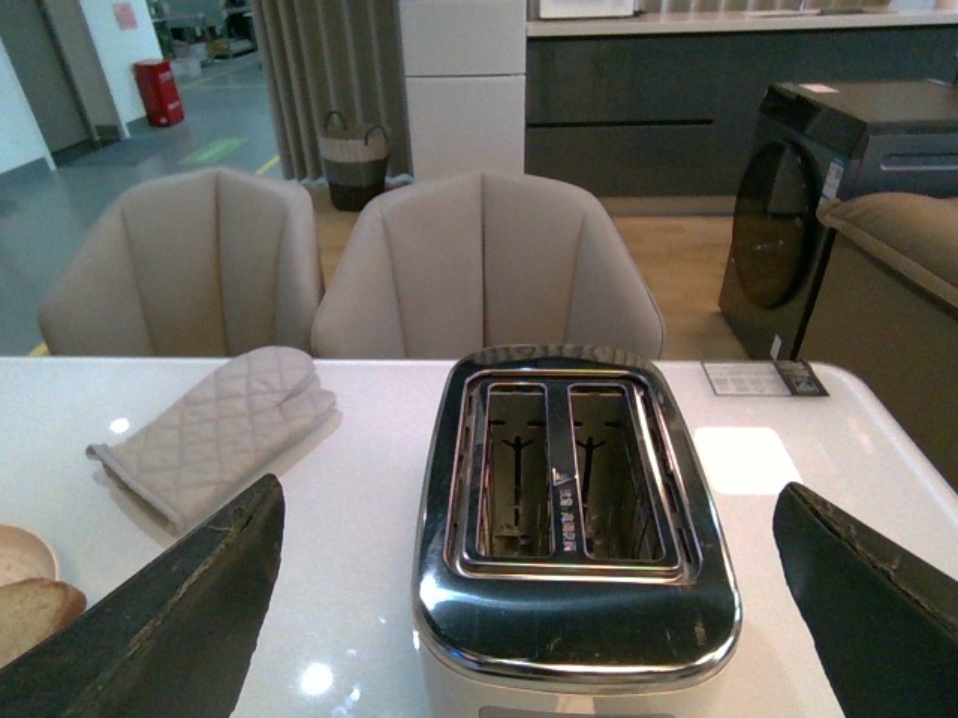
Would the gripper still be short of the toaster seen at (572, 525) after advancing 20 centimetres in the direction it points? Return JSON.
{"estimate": false}
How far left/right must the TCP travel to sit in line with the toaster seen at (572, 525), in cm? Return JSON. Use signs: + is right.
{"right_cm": 3.8}
